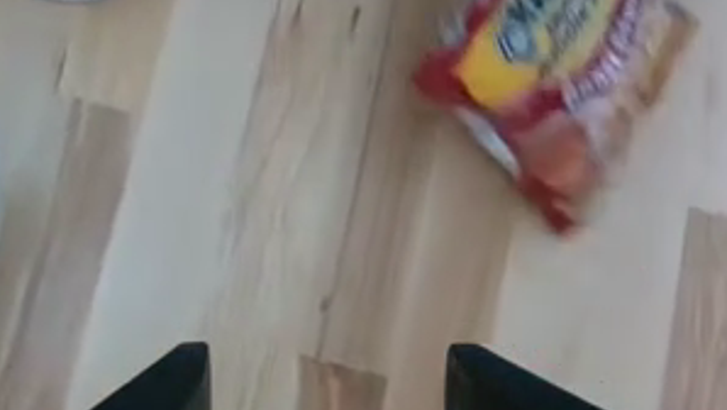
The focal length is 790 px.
> Which is further off, the spot at pixel <537, 386> or the spot at pixel <157, 247>? Reply in plain English.
I'd go with the spot at pixel <157, 247>.
> whats closer to the camera the spot at pixel <603, 220> or the spot at pixel <145, 128>
Reply in plain English.
The nearer one is the spot at pixel <145, 128>.
> Depth estimate for the spot at pixel <125, 316>, please. (Unit: inches) Reply in plain English.
The depth is 12.6 inches.
> please estimate depth for the spot at pixel <196, 123>
(Unit: inches) Reply in plain English.
13.6 inches.
> So how far away from us is the spot at pixel <125, 225> in this picture (inches)? Reply in plain English.
About 12.9 inches.
> Judging from the image, how far is the spot at pixel <157, 247> from the spot at pixel <603, 220> (inches)? Reply in plain English.
The distance is about 8.3 inches.
